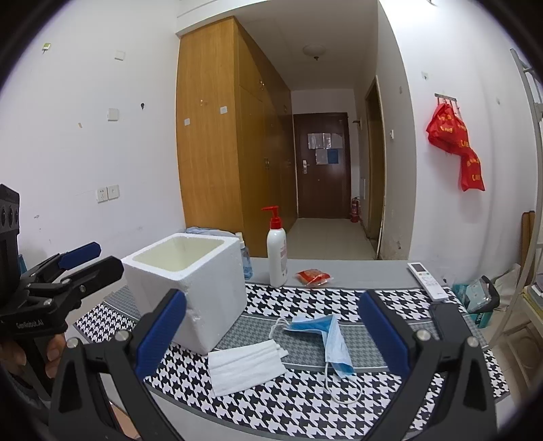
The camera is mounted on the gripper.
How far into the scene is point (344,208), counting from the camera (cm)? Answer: 383.4 cm
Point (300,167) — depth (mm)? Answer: 3839 mm
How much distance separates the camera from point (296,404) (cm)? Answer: 20.9 cm
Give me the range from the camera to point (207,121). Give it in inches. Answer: 57.7 in
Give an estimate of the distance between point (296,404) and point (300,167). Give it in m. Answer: 3.941 m
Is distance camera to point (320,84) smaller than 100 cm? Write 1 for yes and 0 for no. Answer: 0
